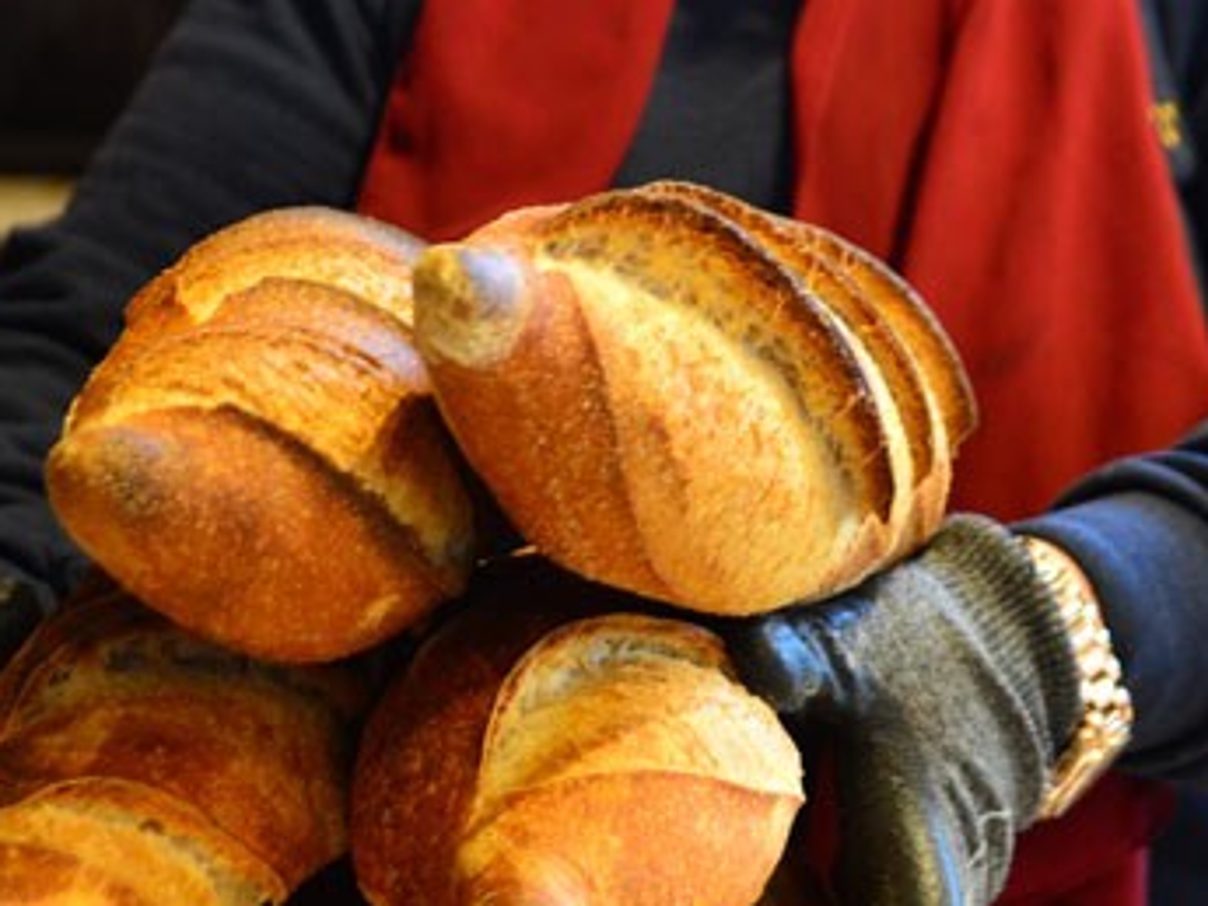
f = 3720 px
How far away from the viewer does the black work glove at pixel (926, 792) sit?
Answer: Around 99.3 centimeters.
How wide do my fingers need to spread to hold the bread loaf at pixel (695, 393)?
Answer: Around 9.7 centimeters.
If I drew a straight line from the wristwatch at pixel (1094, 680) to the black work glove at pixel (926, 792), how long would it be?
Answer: Around 9.6 centimeters.
